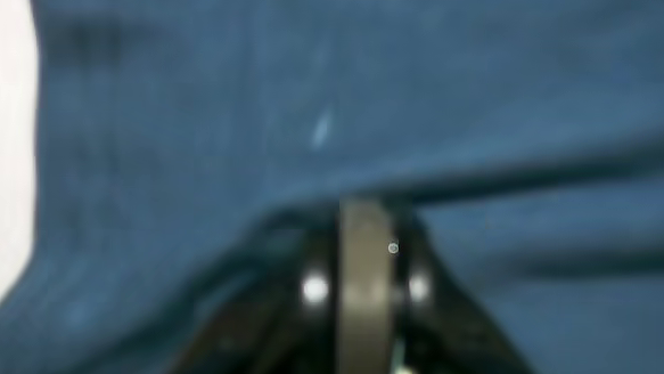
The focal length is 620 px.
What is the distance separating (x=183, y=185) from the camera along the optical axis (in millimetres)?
138

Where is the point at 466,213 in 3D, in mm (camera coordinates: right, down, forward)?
(28, 6, 129)

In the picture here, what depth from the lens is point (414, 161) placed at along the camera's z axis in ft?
0.43

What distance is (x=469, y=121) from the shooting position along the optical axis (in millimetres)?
132

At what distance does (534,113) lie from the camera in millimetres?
130

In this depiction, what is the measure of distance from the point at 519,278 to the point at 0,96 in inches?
5.13

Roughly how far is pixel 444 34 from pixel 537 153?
0.03m

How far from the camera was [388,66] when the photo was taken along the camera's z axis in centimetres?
13.8

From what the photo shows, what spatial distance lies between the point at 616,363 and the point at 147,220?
0.348 feet

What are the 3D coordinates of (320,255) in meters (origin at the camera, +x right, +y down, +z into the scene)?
(-0.002, 0.011, 0.100)

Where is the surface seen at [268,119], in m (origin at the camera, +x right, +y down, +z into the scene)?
(-0.014, -0.014, 0.138)

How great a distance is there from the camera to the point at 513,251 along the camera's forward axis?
0.13m

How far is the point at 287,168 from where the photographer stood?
13.3cm

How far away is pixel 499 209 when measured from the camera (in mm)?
129

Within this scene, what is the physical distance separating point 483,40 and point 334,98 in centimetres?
3.4

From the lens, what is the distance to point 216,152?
0.14m

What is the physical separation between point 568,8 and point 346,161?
0.187ft

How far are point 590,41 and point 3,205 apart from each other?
141 millimetres
